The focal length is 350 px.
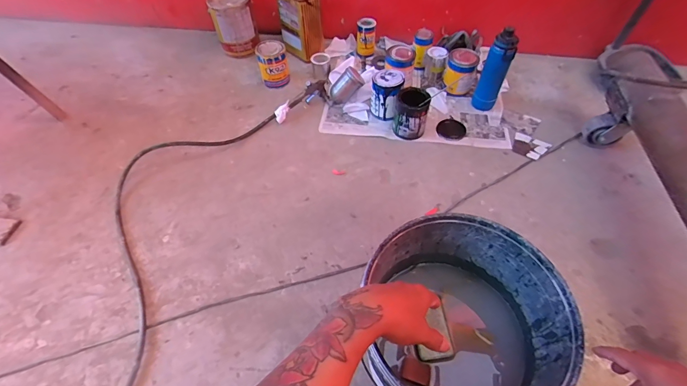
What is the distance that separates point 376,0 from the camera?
1409mm

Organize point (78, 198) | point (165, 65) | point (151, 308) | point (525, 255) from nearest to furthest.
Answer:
point (525, 255) → point (151, 308) → point (78, 198) → point (165, 65)

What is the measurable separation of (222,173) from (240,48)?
608mm

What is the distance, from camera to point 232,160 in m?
1.112

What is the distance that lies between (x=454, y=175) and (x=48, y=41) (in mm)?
1793

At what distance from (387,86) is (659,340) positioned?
3.021 ft

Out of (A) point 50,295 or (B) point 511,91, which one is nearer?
(A) point 50,295

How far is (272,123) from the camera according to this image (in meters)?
1.207

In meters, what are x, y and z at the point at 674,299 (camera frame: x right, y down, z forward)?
(0.775, 0.249, 0.826)

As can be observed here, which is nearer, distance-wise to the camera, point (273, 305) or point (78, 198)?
point (273, 305)

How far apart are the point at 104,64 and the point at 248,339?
130.2 centimetres

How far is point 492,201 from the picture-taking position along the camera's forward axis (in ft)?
3.296

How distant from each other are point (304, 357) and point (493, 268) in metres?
0.458

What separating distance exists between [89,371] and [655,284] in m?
1.297

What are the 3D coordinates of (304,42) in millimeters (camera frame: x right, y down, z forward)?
(-147, -571, 1338)

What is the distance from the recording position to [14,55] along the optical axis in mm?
1460

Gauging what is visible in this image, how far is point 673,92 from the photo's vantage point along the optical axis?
2.969 ft

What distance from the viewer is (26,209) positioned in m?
1.006

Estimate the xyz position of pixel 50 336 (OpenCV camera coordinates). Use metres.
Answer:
(-0.657, 0.322, 0.793)

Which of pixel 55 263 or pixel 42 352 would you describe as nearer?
pixel 42 352

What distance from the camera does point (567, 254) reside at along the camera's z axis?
35.72 inches

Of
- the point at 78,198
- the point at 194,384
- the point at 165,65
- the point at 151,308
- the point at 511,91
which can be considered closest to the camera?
the point at 194,384

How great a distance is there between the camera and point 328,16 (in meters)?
1.464
